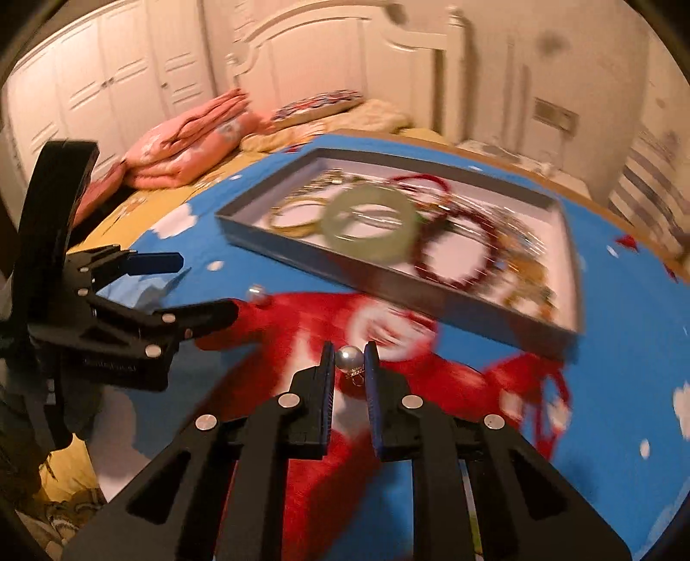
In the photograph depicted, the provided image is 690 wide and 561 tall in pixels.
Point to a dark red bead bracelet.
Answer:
(456, 250)

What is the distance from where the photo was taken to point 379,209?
0.791 ft

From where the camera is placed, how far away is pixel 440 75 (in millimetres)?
736

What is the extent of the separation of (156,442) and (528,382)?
0.230 meters

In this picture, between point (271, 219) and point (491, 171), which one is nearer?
point (271, 219)

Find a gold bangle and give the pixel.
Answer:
(298, 218)

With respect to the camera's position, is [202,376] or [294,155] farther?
[294,155]

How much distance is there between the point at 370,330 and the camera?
159 mm

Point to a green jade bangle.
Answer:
(370, 225)

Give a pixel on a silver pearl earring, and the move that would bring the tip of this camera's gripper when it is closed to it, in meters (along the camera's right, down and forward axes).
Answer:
(348, 358), offset (0.000, -0.003, -0.011)

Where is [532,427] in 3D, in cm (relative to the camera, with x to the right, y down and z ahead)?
(10.2, 7.8, 10.4)

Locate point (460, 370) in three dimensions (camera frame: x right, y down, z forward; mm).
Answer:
(64, 48, 135)

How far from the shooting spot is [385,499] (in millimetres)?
93

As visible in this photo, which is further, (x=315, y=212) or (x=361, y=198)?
(x=315, y=212)

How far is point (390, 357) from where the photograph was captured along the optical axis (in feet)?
0.477

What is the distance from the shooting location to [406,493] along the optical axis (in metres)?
0.095

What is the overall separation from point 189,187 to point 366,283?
37.10 inches

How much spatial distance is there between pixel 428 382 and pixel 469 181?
0.699 feet

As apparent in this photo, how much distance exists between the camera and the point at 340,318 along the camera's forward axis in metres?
0.167

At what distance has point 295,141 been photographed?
82.2cm

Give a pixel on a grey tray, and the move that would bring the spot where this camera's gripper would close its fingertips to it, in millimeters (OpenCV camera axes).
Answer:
[431, 297], offset (48, -29, 19)

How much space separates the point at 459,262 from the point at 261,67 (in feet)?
5.684
